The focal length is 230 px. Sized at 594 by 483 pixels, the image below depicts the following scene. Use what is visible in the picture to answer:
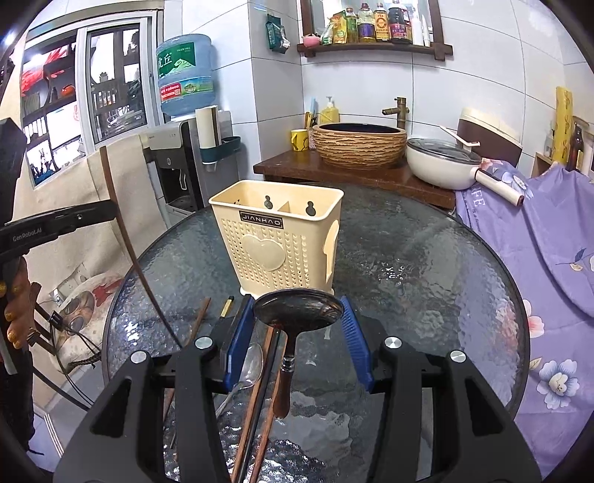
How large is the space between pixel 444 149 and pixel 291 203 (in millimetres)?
634

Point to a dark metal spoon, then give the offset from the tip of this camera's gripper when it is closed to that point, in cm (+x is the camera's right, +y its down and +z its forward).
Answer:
(297, 310), offset (-0.1, -0.2, -2.0)

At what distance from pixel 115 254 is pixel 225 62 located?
1.06 metres

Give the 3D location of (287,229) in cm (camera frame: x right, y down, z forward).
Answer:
(-0.8, -1.0, 21.9)

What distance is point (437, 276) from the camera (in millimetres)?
333

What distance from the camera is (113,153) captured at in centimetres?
74.9

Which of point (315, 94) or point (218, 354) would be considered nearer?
point (218, 354)

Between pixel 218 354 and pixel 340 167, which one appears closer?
pixel 218 354

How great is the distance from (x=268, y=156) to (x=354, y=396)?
39.28 inches

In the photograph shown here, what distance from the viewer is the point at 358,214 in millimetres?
519

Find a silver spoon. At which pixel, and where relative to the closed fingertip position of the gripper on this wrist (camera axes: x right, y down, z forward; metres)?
[250,366], offset (-0.052, 0.102, 0.090)

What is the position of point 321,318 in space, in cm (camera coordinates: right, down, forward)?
(1.2, 3.9, 10.9)

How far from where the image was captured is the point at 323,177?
794 mm

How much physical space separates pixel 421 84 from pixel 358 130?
40.6 cm

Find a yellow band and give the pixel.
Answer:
[227, 308]

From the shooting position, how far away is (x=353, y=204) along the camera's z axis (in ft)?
1.85

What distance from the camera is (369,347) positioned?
2.92 inches

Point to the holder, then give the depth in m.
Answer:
(278,238), 0.232 m

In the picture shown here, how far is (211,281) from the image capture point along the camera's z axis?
36.2 centimetres

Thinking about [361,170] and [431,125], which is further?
[431,125]

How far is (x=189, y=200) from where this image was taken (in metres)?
1.03
